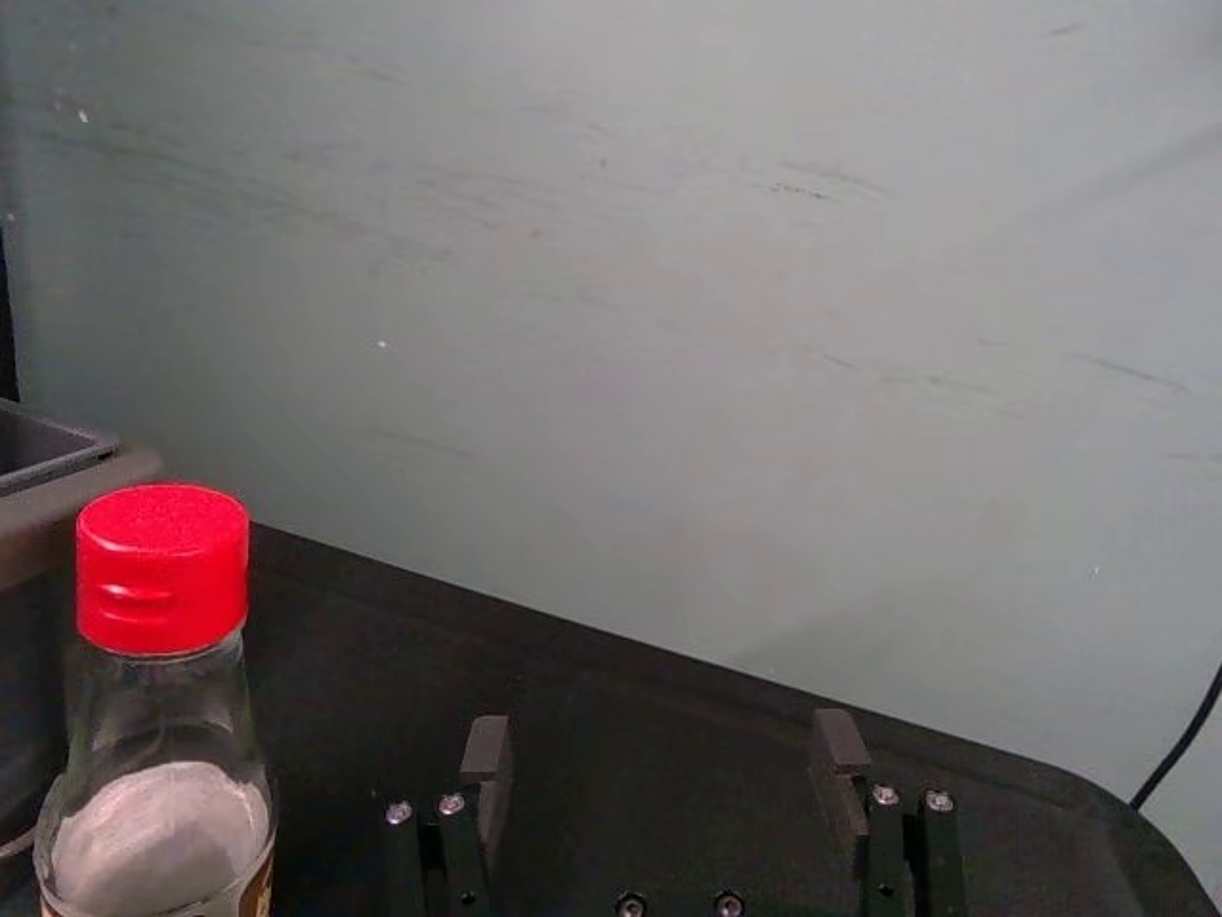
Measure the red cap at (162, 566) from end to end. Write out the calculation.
Actual size ≈ 3.3 cm
Endpoints: (162, 486), (162, 654)
Size in the image = 654 - 486 = 168 px
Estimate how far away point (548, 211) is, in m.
0.65
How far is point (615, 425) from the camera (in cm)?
70.1
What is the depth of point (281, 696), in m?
0.34
